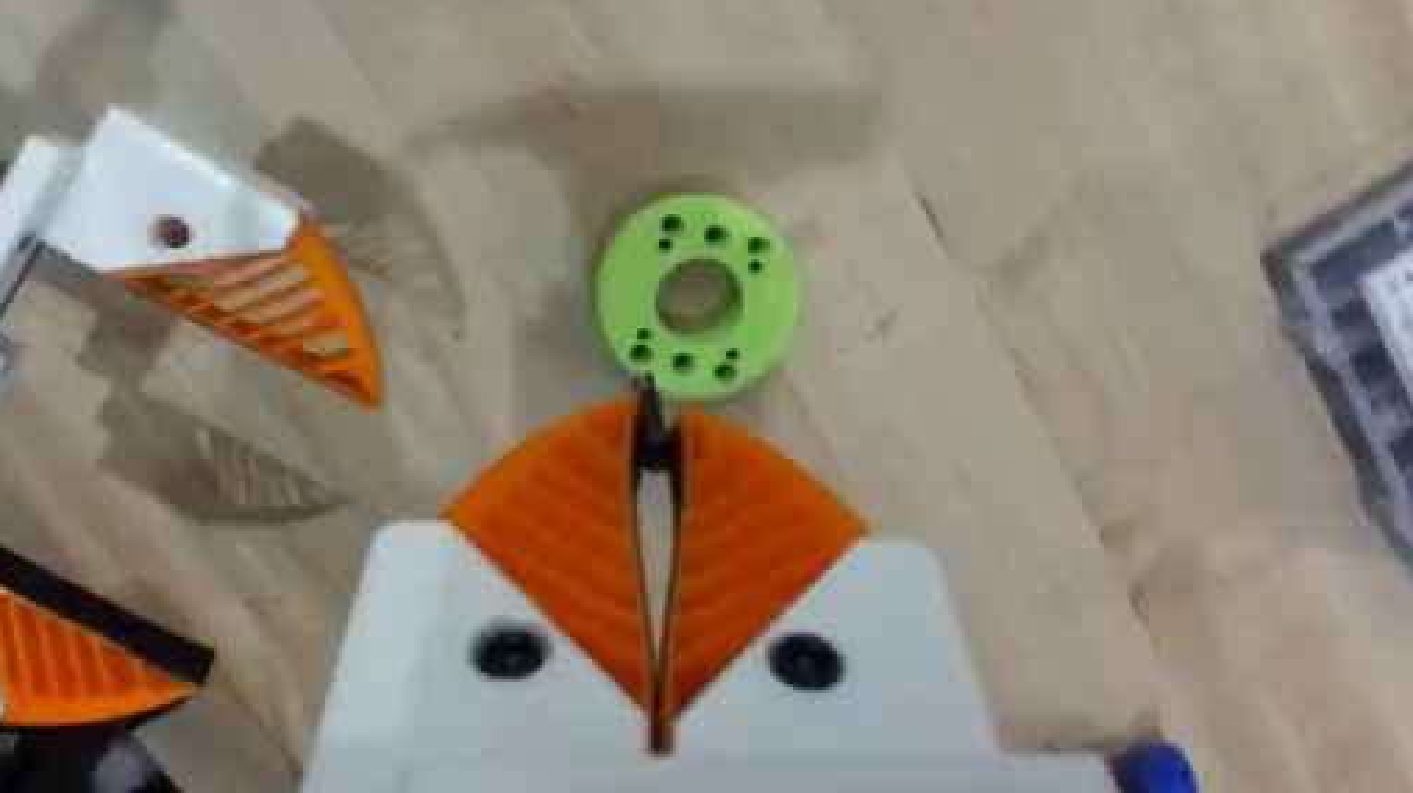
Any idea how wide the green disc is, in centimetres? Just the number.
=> 9.1
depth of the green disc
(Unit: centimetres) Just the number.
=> 45.4
